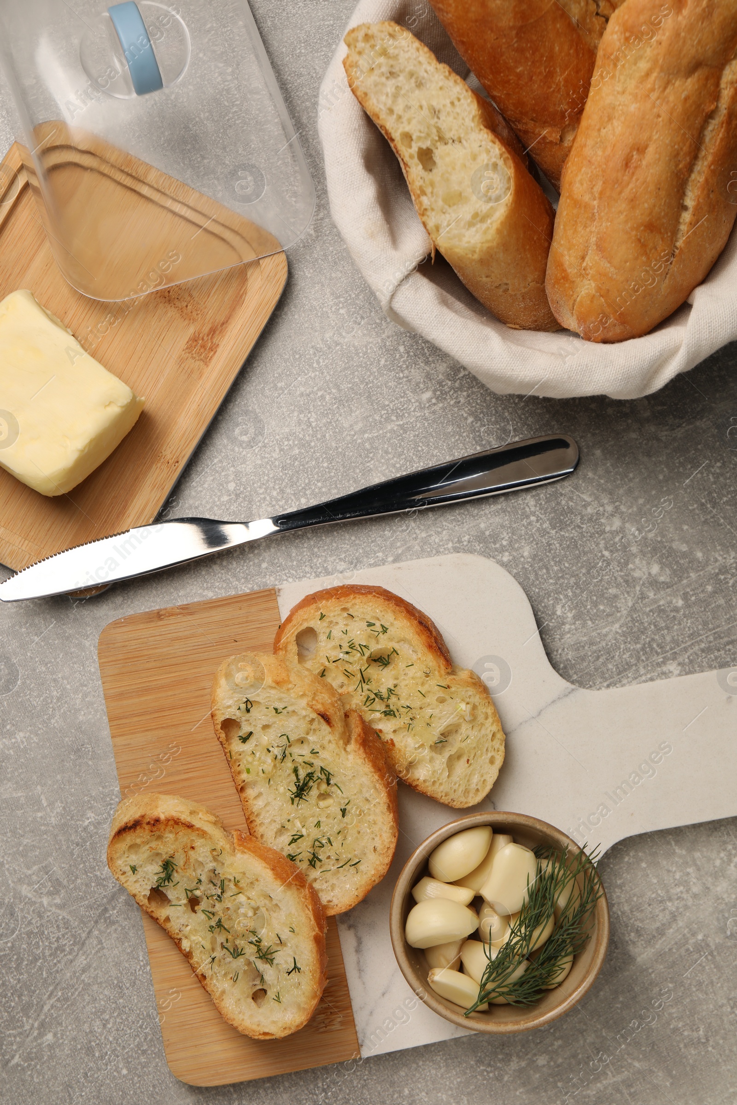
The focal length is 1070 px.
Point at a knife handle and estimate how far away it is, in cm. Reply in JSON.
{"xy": [447, 483], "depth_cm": 42.4}
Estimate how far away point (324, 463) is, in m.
0.43
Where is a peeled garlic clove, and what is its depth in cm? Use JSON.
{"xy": [439, 923], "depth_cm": 37.3}
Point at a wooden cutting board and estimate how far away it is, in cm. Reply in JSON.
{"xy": [200, 770], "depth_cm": 41.9}
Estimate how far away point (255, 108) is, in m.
0.44
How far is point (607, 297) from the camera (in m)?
0.36
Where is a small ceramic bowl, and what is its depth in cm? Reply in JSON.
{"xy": [496, 1012], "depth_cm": 38.1}
